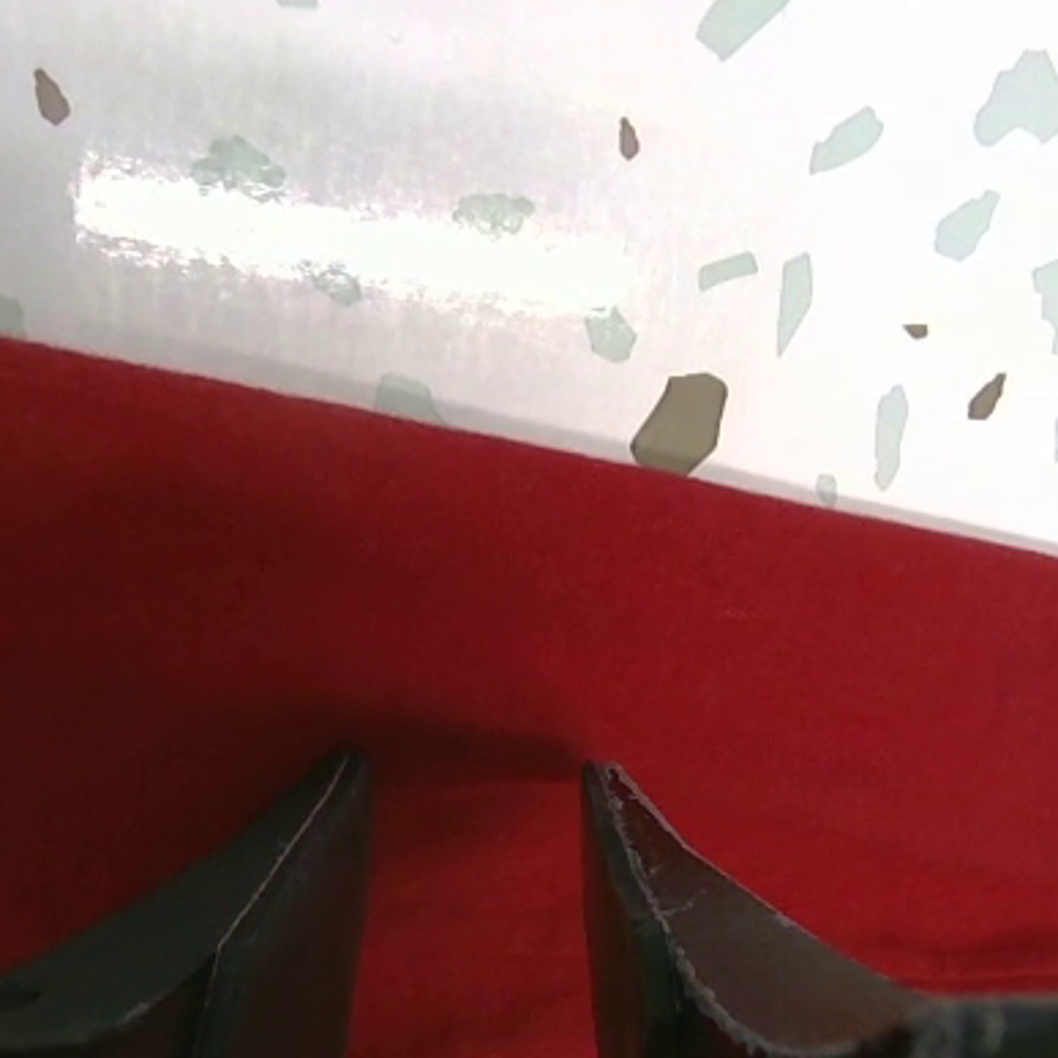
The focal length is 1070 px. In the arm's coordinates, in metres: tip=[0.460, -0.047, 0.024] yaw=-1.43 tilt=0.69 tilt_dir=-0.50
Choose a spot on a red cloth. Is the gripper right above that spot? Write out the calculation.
Red cloth: pixel (6, 614)
Where the gripper would land: (443, 750)
Offset right in the picture: about -0.054 m
Offset up in the picture: about 0.029 m
Picture right, in the arm's axes = (cos(yaw), sin(yaw)) = (cos(-1.43), sin(-1.43)) = (0.140, -0.990)
Picture up, in the arm's axes = (-sin(yaw), cos(yaw)) = (0.990, 0.140)
Move = offset right * picture right + offset up * picture up = -0.054 * (0.140, -0.990) + 0.029 * (0.990, 0.140) = (0.021, 0.058) m
Goal = tip + move = (0.460, -0.047) + (0.021, 0.058) = (0.481, 0.011) m
Distance to move = sqrt(0.021^2 + 0.058^2) = 0.062 m
Lined up (within 0.02 m)? 0.062 >= 0.02, so no
